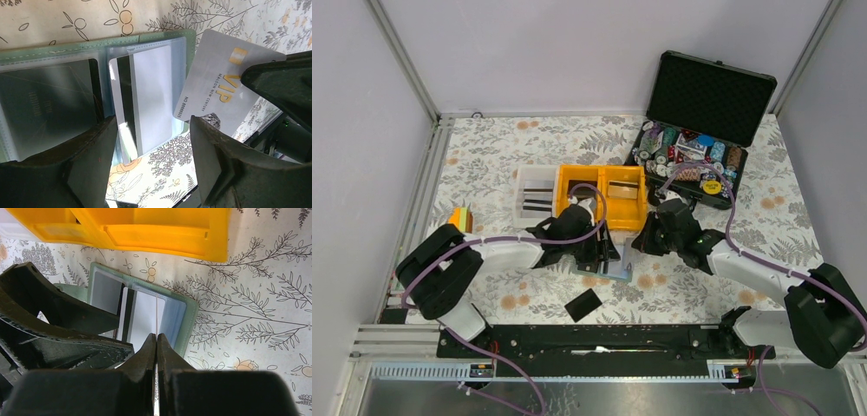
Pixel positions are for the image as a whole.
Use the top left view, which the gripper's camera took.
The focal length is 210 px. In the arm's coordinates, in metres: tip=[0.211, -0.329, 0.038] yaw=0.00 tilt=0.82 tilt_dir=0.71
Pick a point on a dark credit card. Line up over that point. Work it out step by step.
Dark credit card: at (45, 107)
Spot straight below the gripper: (139, 111)
Offset right in the image ≈ -0.064 m
Offset up in the image ≈ 0.020 m
Image right, in the arm's axes = (cos(yaw), sin(yaw)) = (cos(0.00), sin(0.00)) = (1.000, 0.000)
Image up, in the arm's axes = (-sin(yaw), cos(yaw)) = (0.000, 1.000)
Move = offset right × image right + offset up × image up = -0.064 × (1.000, 0.000) + 0.020 × (0.000, 1.000) = (-0.064, 0.020) m
Target = tip + move = (0.211, -0.329) + (-0.064, 0.020) = (0.147, -0.309) m
Distance to move = √((-0.064)² + 0.020²) = 0.067 m
Lined up before moving (within 0.02 m)? 0.067 ≥ 0.02, so no
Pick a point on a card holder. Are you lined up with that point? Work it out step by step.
Card holder: at (49, 50)
Spot straight below the gripper: (139, 111)
Offset right in the image ≈ -0.056 m
Offset up in the image ≈ 0.053 m
Image right, in the arm's axes = (cos(yaw), sin(yaw)) = (cos(0.00), sin(0.00)) = (1.000, 0.000)
Image up, in the arm's axes = (-sin(yaw), cos(yaw)) = (0.000, 1.000)
Move = offset right × image right + offset up × image up = -0.056 × (1.000, 0.000) + 0.053 × (0.000, 1.000) = (-0.056, 0.053) m
Target = tip + move = (0.211, -0.329) + (-0.056, 0.053) = (0.155, -0.276) m
Distance to move = √((-0.056)² + 0.053²) = 0.077 m
Lined up (within 0.02 m)? 0.077 ≥ 0.02, so no
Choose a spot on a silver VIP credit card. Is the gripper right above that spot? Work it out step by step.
Silver VIP credit card: at (221, 83)
Spot straight below the gripper: (139, 111)
Offset right in the image ≈ 0.043 m
Offset up in the image ≈ 0.026 m
Image right, in the arm's axes = (cos(yaw), sin(yaw)) = (cos(0.00), sin(0.00)) = (1.000, 0.000)
Image up, in the arm's axes = (-sin(yaw), cos(yaw)) = (0.000, 1.000)
Move = offset right × image right + offset up × image up = 0.043 × (1.000, 0.000) + 0.026 × (0.000, 1.000) = (0.043, 0.026) m
Target = tip + move = (0.211, -0.329) + (0.043, 0.026) = (0.254, -0.303) m
Distance to move = √(0.043² + 0.026²) = 0.050 m
Lined up (within 0.02 m)? 0.050 ≥ 0.02, so no
